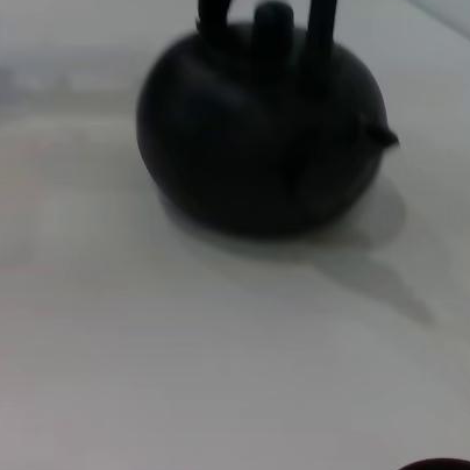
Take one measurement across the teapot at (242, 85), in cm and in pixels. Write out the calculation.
True size: about 11.4 cm
Edges: (137, 116), (352, 54)
Size in the image = sqrt((352 - 137)^2 + (116 - 54)^2) = 224 px
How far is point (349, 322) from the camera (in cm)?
31.5
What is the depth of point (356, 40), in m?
0.647
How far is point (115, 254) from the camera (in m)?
0.341
